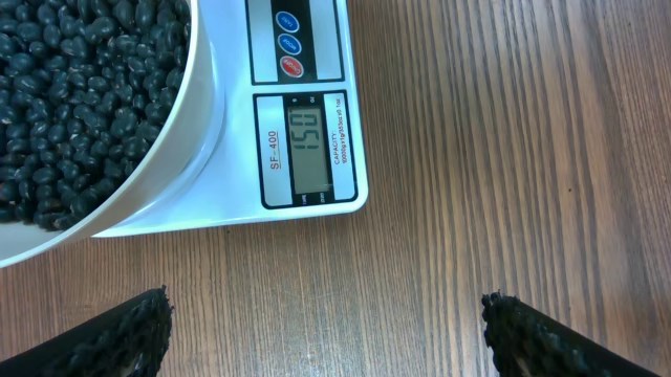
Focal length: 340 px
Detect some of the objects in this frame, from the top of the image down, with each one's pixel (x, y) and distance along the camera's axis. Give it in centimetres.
- black bean: [45, 15], 17.0 cm
- black bean: [28, 31], 16.9 cm
- black bean: [51, 34], 17.0 cm
- black bean: [22, 63], 16.7 cm
- black bean: [31, 85], 16.6 cm
- black bean: [14, 131], 16.4 cm
- white bowl: [182, 133], 12.8 cm
- black bean: [58, 133], 16.3 cm
- white kitchen scale: [283, 140], 19.9 cm
- black bean: [81, 141], 16.2 cm
- black bean: [21, 146], 16.3 cm
- black bean: [6, 173], 16.0 cm
- black bean: [26, 187], 15.9 cm
- black bean: [8, 190], 15.8 cm
- black bean: [24, 211], 15.8 cm

